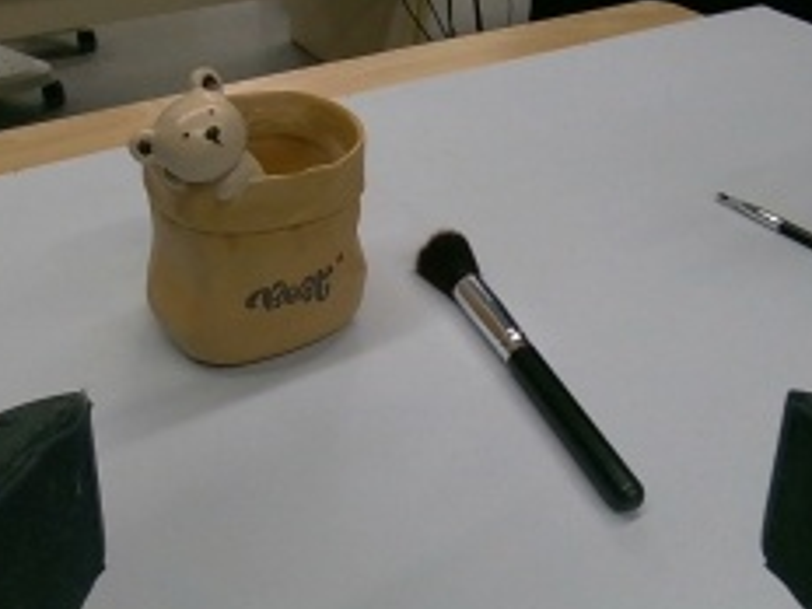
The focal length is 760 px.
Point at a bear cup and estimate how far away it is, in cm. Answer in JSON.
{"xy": [257, 225], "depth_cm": 25.0}
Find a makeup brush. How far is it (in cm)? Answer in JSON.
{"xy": [530, 372], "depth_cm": 27.9}
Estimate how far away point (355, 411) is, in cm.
27.6
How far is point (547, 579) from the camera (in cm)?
22.8
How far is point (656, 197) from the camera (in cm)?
39.3
